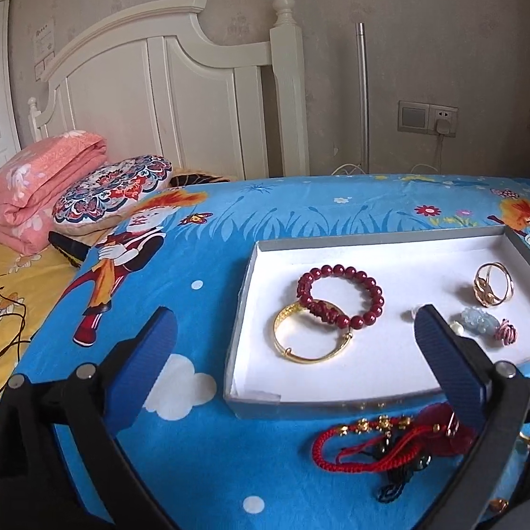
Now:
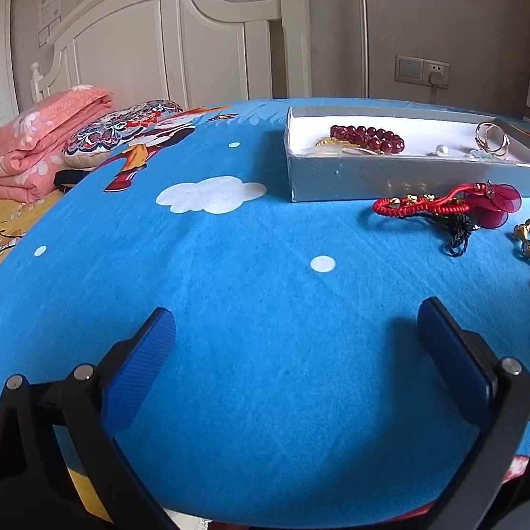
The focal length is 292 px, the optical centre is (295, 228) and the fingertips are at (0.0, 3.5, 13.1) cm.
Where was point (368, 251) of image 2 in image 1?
[297, 495]
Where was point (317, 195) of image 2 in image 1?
[261, 418]
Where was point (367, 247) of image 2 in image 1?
[298, 489]
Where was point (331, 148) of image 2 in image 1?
[291, 328]
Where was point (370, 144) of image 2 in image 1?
[338, 322]
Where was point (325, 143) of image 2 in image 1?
[285, 316]
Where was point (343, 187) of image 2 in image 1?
[290, 410]
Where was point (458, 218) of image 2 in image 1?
[401, 469]
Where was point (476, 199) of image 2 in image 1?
[431, 443]
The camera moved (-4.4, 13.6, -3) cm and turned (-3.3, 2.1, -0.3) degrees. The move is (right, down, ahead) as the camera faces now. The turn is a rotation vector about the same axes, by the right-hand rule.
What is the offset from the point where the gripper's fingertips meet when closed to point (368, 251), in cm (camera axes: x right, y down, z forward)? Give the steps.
Match in image 1: (297, 495)
Lens distortion: too large to triangulate
Depth by eye ~ 15.4 cm
Right of the camera = (x - centre x) * depth / focal length = (368 - 295) * 15.4 / 292 = 3.9 cm
Down from the camera = (y - centre y) * depth / focal length = (251 - 228) * 15.4 / 292 = 1.2 cm
From the fingertips = (right, down, depth) - fingertips = (3.9, 1.2, 15.4) - (0.0, 3.5, 13.1) = (3.9, -2.3, 2.3) cm
Is that point where the fingertips would close? no
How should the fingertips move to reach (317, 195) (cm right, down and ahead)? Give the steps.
Match in image 1: (261, 418)
Lens distortion: too large to triangulate
Depth by eye ~ 19.7 cm
Right of the camera = (x - centre x) * depth / focal length = (317 - 295) * 19.7 / 292 = 1.5 cm
Down from the camera = (y - centre y) * depth / focal length = (195 - 228) * 19.7 / 292 = -2.2 cm
From the fingertips = (right, down, depth) - fingertips = (1.5, -2.2, 19.7) - (0.0, 3.5, 13.1) = (1.5, -5.7, 6.6) cm
Is that point where the fingertips would close? no
